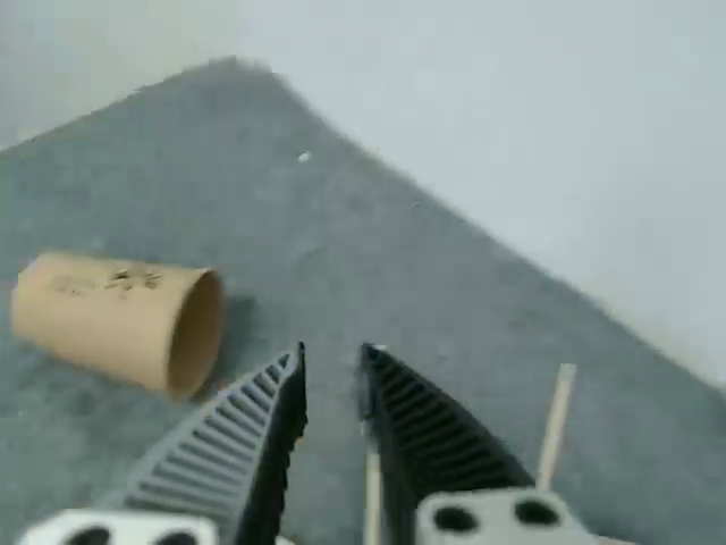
What depth does the camera see the chopstick seen at [555, 414] at? Use a full sentence. -> From where the picture was taken, the chopstick seen at [555, 414] is about 0.354 m away.
closest to cam between the paper cup seen at [115, 319] and pixel [526, 418]? Use a full sentence. -> For the paper cup seen at [115, 319] versus pixel [526, 418], closer to the camera is the paper cup seen at [115, 319].
is the camera less than 0.2 m away from pixel [618, 404] -> No
How far away does pixel [630, 145] sit from the point where this was shot? Use a full sentence. -> From the viewpoint of this photo, pixel [630, 145] is 0.329 m away.
Please report the distance between the lens and pixel [312, 413]. Use a full sentence. -> The distance between the camera and pixel [312, 413] comes out to 0.308 m.
